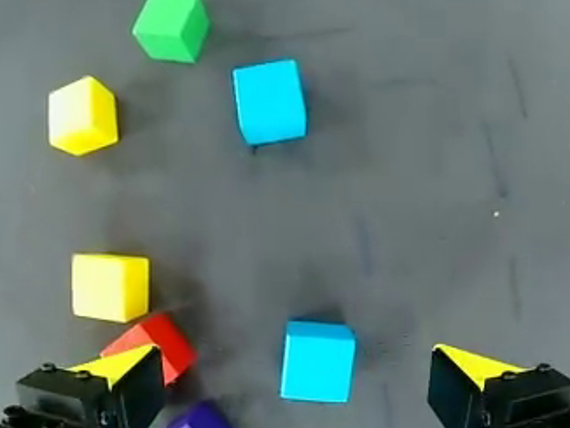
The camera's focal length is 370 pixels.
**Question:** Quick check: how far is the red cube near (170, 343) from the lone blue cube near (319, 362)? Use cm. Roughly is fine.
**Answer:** 7 cm.

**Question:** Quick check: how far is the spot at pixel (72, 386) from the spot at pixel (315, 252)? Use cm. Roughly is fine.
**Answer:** 13 cm.

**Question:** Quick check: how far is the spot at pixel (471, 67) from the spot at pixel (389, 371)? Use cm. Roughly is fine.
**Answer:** 18 cm.

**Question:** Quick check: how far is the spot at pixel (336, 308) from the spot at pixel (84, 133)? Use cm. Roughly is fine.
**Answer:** 16 cm.

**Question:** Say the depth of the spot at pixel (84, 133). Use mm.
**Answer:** 167 mm.

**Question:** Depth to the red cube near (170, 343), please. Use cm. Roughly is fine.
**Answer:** 17 cm.

